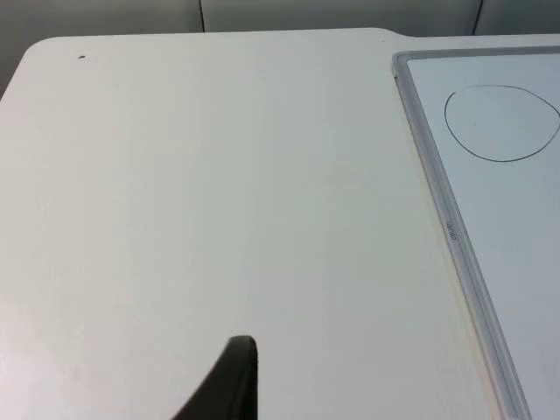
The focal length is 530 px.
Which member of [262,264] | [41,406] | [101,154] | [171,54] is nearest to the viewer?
[41,406]

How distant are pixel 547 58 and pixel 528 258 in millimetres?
335

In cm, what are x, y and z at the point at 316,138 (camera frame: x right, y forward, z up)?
(3.7, 59.4, 9.0)

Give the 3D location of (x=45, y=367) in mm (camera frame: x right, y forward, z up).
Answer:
(-184, 418, -114)

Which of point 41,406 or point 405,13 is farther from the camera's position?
point 405,13

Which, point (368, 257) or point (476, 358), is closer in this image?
point (476, 358)

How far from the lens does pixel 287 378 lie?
0.408m

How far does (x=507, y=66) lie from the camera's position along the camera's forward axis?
0.669 meters

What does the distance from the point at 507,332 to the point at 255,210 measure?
24.6 cm

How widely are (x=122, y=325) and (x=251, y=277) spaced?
11.3cm

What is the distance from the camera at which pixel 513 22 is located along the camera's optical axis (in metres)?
0.792

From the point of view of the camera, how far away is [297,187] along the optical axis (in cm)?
54.4

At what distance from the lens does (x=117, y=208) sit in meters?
0.528

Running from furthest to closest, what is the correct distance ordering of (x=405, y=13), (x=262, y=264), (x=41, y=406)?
(x=405, y=13) > (x=262, y=264) > (x=41, y=406)

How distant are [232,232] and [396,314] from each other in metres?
0.168

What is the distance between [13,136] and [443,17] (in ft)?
1.970

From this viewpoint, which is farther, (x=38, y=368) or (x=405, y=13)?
(x=405, y=13)

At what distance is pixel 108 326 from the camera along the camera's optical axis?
1.444 feet

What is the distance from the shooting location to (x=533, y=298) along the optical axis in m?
0.447

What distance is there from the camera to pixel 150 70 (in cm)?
68.9

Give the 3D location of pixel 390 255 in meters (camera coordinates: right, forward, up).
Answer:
(0.097, 0.483, -0.033)

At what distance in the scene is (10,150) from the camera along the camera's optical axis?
0.589 meters

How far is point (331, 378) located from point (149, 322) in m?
0.154
